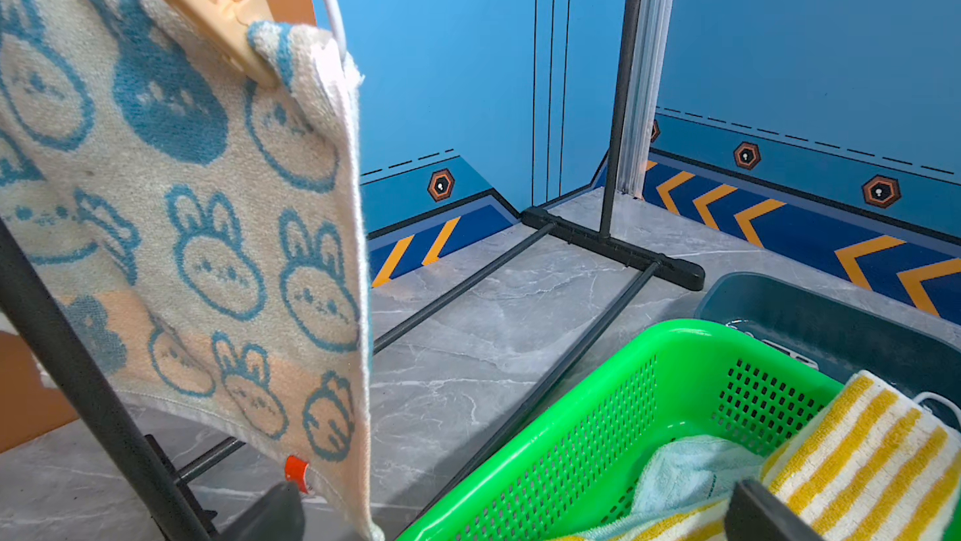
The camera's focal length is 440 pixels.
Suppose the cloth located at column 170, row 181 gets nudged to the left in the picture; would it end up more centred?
no
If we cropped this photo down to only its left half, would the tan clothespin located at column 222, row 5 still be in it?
yes
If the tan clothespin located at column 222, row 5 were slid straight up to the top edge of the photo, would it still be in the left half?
yes
